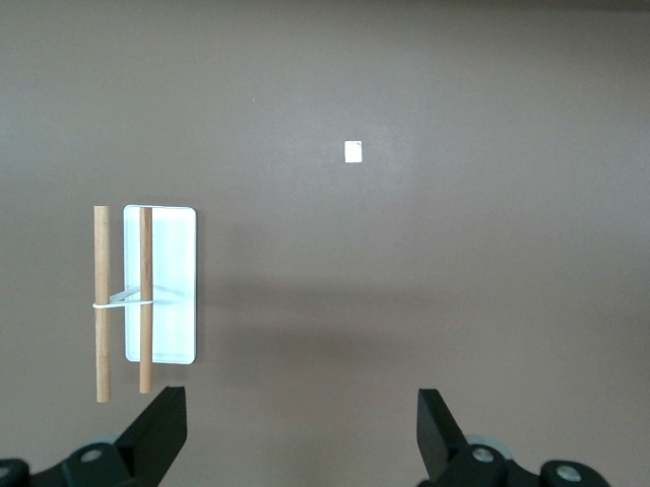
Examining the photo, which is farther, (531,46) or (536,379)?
(536,379)

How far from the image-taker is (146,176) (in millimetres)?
582

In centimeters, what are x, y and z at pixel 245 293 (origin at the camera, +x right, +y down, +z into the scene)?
(-12.6, 7.0, 59.9)

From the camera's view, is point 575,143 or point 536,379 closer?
point 575,143

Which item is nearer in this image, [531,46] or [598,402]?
[531,46]

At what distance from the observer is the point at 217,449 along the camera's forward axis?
62.5 cm

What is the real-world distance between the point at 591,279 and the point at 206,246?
1.921ft

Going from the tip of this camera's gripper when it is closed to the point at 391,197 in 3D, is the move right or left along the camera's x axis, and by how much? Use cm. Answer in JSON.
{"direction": "right", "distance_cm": 10.4}

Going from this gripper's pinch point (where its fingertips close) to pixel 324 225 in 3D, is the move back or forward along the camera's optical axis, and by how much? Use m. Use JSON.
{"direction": "forward", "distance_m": 0.423}

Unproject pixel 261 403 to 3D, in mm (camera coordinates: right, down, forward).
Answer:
(-105, 245, 617)

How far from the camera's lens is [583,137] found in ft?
1.874

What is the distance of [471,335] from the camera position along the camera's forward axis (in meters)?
0.603

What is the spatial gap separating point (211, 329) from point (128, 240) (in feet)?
0.596

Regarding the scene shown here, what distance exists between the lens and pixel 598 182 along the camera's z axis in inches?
22.75

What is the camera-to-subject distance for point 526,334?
1.977 ft

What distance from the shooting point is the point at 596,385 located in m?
0.610

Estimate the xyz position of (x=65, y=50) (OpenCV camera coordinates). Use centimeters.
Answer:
(-37.9, -28.6, 56.3)

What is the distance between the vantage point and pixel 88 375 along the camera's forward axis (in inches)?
24.18

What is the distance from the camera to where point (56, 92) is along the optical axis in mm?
570

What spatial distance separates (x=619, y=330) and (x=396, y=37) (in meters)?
0.555

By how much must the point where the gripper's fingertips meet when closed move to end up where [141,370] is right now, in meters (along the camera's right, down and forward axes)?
(-0.229, 0.096, 0.337)

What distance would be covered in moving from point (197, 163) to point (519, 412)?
0.627 metres

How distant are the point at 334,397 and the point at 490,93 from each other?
1.678 feet

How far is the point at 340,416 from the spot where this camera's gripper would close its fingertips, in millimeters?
499

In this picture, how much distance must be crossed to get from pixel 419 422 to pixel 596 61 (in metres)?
0.639
